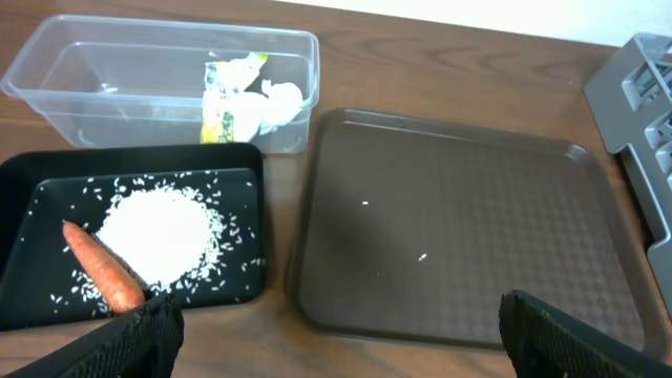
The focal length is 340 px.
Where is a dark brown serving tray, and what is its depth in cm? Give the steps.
Position in the image: (460, 213)
Edges: (303, 216), (636, 258)
Size in pixels = sqrt((636 - 303)^2 + (258 - 216)^2) = 336 px
Physical size ≈ 40.7 cm
Depth = focal length * physical size / size in pixels = 340 * 40.7 / 336 = 41.2 cm
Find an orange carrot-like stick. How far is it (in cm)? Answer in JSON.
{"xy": [118, 287], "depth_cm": 31.3}
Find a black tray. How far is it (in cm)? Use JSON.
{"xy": [45, 177], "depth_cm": 38.5}
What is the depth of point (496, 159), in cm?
47.8
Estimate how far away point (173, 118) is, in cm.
37.2
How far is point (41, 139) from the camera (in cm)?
42.1
